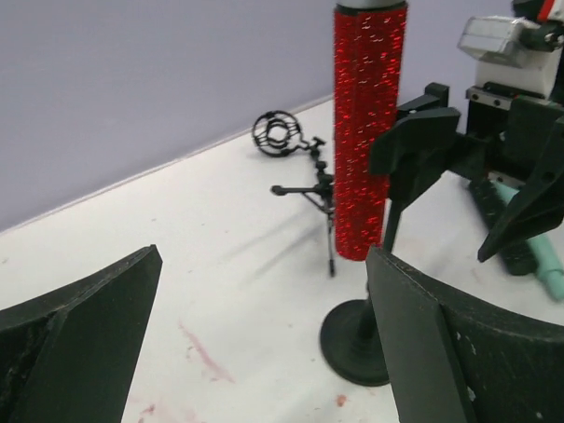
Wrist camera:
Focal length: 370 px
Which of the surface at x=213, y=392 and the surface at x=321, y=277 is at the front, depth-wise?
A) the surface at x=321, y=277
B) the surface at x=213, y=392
B)
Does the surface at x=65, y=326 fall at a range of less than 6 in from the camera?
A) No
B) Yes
B)
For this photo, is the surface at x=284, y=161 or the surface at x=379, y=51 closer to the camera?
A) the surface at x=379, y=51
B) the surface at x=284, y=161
A)
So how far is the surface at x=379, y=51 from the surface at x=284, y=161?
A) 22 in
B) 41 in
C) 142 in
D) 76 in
A)
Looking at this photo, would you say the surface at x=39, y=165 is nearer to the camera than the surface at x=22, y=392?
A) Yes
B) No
B)
